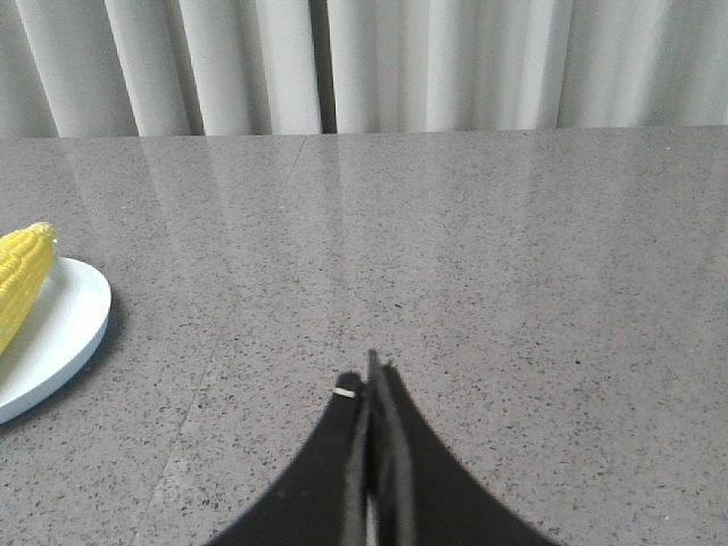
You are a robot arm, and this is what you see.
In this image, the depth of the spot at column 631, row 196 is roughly 537 mm.
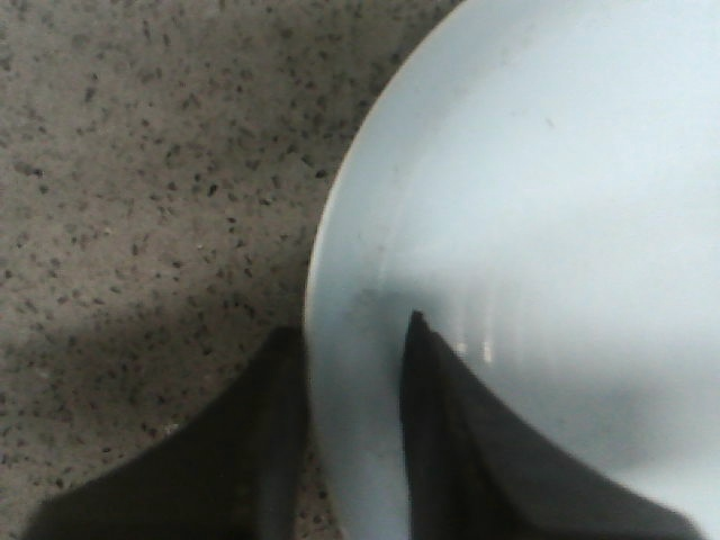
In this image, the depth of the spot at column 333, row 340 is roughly 122 mm.
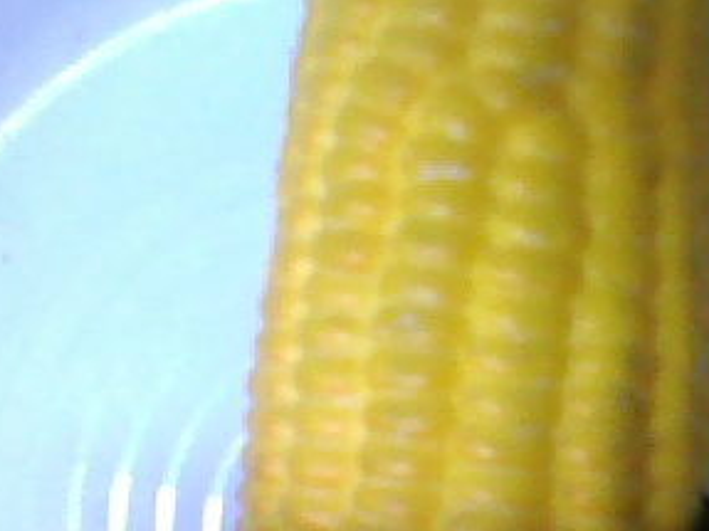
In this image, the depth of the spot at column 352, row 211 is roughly 108 mm.
